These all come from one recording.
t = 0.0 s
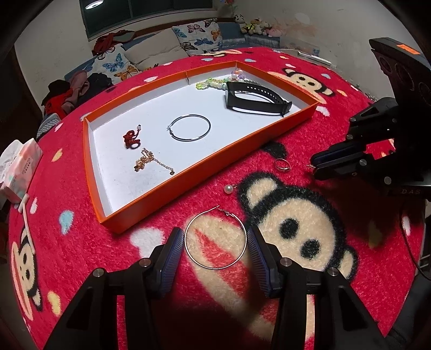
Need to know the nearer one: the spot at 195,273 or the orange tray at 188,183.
spot at 195,273
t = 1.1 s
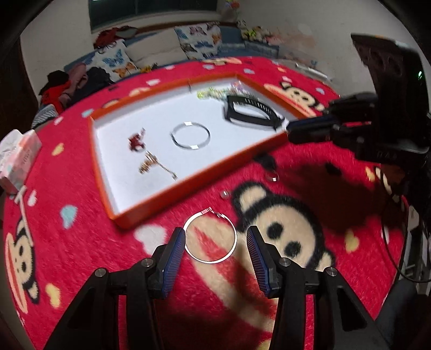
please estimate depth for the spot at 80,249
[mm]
123
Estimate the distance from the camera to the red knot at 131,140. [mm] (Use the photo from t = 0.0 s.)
172
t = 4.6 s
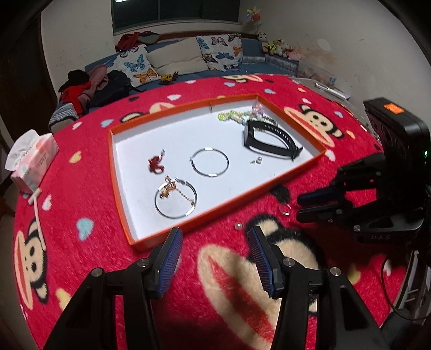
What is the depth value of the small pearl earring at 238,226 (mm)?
173
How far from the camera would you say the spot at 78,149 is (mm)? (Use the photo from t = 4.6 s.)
235
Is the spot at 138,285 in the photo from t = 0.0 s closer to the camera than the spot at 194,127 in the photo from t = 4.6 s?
Yes
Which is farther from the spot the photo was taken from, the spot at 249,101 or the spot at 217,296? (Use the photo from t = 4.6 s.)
spot at 249,101
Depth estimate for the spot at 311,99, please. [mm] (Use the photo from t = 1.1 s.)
327
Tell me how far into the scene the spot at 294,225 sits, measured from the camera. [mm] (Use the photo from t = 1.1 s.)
157
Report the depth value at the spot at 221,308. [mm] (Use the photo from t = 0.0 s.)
97
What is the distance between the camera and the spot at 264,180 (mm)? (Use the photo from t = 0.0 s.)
151
